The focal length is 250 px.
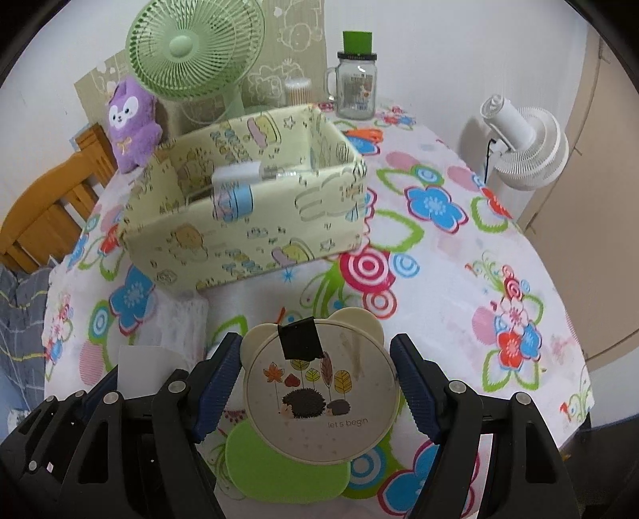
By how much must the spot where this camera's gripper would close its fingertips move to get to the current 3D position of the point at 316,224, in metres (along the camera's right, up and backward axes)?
(-0.002, 0.074, -0.057)

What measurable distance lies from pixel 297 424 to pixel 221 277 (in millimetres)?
152

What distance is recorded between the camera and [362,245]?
0.792 ft

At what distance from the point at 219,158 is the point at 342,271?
0.196 m

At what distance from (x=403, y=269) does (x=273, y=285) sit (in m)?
0.123

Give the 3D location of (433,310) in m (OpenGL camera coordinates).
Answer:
(0.103, -0.033, -0.199)

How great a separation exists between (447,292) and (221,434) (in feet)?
0.760

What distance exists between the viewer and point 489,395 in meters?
0.153

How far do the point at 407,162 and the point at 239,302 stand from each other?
0.984 ft

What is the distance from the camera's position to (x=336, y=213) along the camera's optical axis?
0.603 ft

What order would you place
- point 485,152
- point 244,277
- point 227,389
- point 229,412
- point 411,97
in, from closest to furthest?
point 227,389 < point 229,412 < point 244,277 < point 411,97 < point 485,152

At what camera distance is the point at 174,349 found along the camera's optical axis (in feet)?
0.582

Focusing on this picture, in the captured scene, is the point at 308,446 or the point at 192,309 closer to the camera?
the point at 308,446

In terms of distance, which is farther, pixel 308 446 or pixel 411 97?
pixel 411 97

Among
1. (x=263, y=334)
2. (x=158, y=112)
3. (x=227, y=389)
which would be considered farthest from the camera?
(x=158, y=112)

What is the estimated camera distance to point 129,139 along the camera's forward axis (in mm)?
335

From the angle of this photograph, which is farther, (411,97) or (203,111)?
(411,97)

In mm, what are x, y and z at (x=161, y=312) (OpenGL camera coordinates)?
(-160, -40, -213)

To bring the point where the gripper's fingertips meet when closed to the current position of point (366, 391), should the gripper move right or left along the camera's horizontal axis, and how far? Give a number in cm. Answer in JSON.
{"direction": "right", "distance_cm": 2.1}

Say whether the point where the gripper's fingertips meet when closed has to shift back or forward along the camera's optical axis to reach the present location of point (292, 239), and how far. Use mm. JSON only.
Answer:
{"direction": "forward", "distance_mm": 63}

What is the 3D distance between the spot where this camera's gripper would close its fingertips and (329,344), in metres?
0.022

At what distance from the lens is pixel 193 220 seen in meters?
0.145

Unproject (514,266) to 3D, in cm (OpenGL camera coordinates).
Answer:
(22.7, 0.7, -21.7)

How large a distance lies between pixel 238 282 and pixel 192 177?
0.505 ft

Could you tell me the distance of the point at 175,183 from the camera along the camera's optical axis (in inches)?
9.63

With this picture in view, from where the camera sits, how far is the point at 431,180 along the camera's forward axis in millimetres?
297

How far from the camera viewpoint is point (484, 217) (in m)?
0.258
